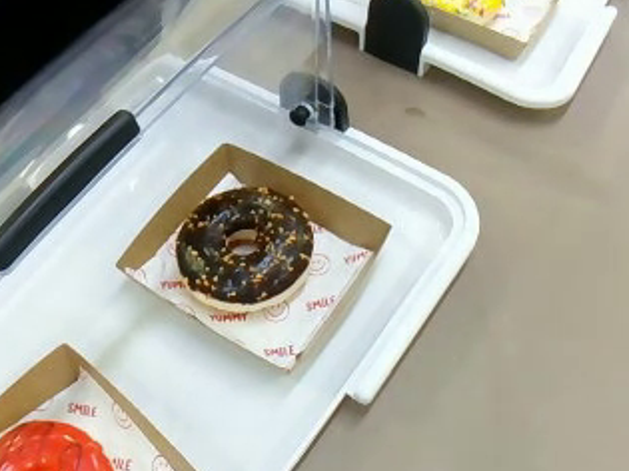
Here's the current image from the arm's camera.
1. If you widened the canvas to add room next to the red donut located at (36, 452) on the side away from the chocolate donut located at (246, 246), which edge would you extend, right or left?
Left
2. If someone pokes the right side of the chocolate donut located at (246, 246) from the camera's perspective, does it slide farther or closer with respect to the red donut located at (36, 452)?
Closer
